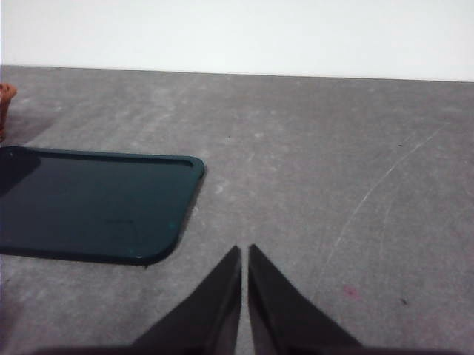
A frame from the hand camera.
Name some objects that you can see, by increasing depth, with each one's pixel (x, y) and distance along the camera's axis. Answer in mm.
dark green tray: [60, 204], 330 mm
brown woven basket: [7, 91], 430 mm

